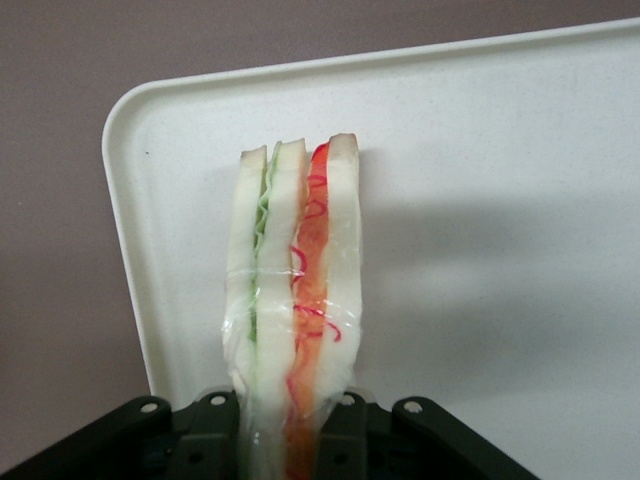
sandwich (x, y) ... 294,300
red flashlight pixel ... not in frame
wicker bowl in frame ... 0
